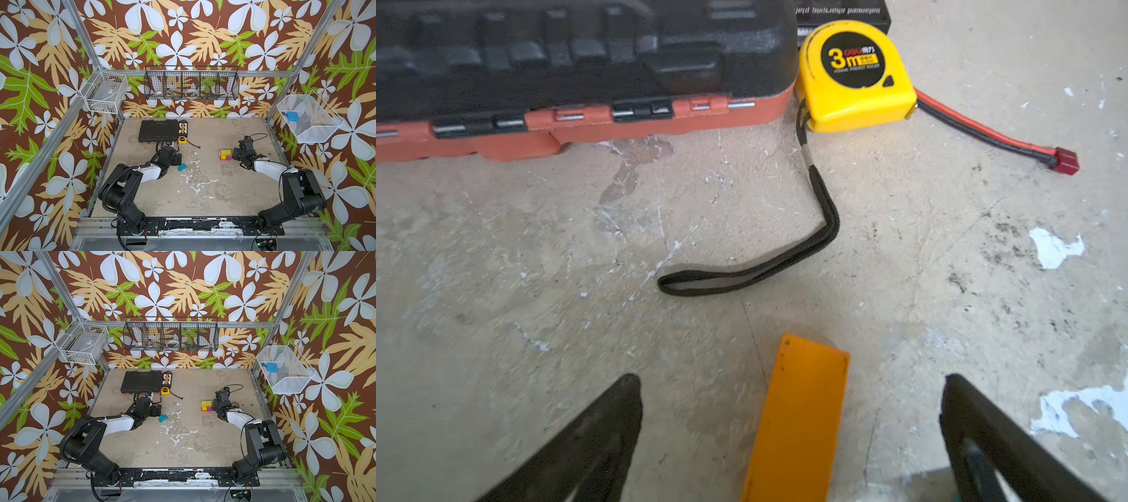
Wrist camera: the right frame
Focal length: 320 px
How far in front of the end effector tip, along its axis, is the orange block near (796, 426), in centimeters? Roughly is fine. ~1 centimeter
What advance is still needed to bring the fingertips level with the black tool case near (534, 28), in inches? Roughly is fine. ~3 inches
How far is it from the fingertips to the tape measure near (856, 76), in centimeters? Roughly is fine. ~14 centimeters
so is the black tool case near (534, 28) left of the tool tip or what yes
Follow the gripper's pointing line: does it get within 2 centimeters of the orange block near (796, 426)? no
